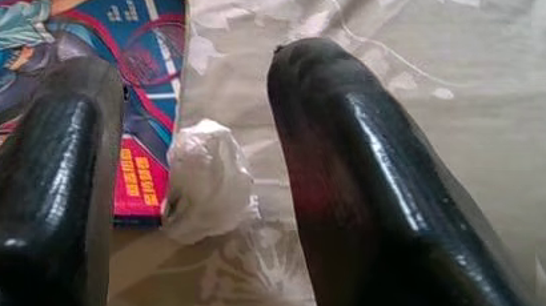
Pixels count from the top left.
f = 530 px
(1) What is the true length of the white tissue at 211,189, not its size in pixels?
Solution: 57mm
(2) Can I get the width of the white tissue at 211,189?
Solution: 40mm
